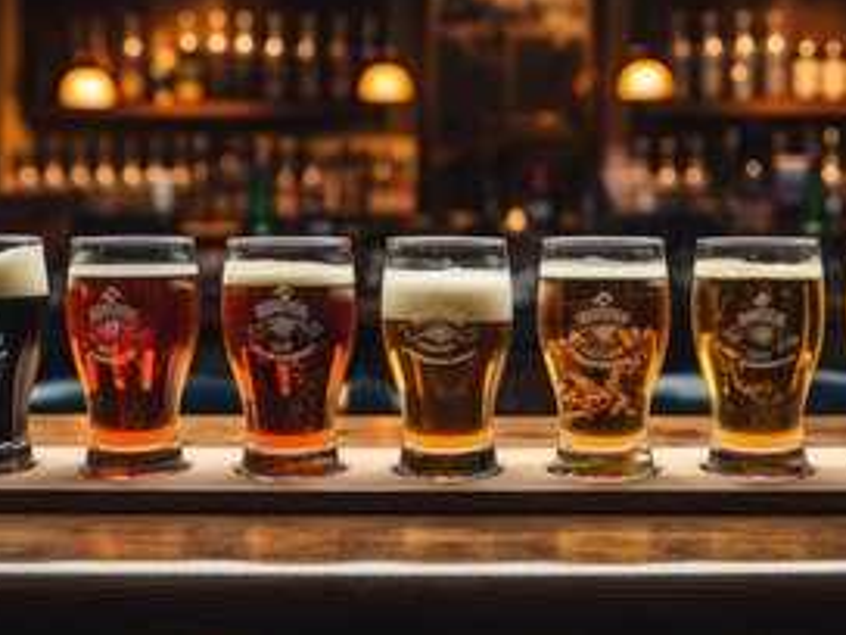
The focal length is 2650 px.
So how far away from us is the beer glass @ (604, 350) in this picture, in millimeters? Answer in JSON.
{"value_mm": 1497}
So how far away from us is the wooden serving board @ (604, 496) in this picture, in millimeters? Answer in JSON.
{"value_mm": 1428}
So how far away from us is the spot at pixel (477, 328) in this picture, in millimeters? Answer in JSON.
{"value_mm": 1495}
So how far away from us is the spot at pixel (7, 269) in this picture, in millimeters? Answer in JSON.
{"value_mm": 1516}
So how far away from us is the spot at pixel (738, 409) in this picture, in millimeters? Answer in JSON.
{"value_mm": 1505}
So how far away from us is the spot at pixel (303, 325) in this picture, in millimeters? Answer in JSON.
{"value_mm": 1493}
